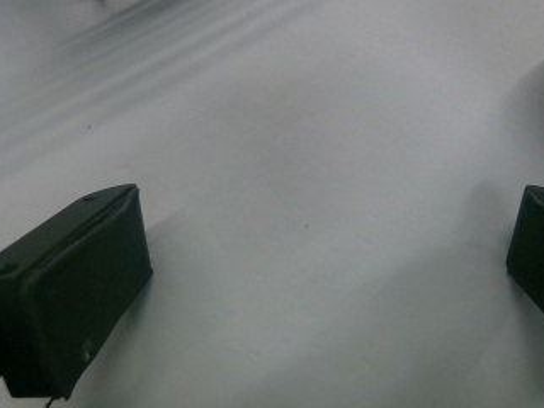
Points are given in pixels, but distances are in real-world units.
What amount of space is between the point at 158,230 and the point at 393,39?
0.330 feet

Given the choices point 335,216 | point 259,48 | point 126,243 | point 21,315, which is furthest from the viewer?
point 259,48

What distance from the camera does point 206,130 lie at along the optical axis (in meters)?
0.117

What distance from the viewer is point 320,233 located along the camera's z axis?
10.2 cm

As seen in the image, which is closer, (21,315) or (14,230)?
(21,315)

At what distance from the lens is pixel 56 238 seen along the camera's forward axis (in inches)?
2.60

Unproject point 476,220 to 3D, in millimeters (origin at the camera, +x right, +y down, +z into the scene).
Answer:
(58, 5, 100)

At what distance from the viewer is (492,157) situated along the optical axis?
0.107 meters

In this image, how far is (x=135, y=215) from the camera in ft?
0.272

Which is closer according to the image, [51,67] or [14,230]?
[14,230]

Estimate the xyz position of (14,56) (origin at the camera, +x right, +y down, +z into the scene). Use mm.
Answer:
(-87, -50, 133)

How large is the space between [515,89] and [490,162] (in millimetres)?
31

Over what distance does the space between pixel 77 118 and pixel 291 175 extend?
71mm

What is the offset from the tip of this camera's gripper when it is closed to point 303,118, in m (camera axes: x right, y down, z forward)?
(-0.010, -0.029, 0.006)

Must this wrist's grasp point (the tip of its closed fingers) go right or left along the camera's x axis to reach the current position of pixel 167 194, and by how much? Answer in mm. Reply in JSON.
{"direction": "left", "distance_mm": 50}

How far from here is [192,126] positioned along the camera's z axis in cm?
11.8

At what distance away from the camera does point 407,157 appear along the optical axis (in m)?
0.109

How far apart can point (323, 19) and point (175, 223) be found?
89 millimetres

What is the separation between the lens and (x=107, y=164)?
115mm

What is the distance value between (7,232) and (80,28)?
2.98 inches

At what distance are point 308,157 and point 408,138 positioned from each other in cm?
3.2

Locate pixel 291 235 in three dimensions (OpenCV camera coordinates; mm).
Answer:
(6, 9, 102)

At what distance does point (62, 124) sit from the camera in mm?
121

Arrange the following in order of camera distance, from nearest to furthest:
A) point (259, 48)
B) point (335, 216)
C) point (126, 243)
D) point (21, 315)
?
point (21, 315) < point (126, 243) < point (335, 216) < point (259, 48)

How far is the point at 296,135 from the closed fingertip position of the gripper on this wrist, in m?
0.027

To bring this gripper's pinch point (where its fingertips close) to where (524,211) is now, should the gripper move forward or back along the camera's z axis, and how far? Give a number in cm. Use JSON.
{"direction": "back", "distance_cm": 3.5}

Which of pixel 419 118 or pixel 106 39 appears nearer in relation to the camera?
pixel 419 118
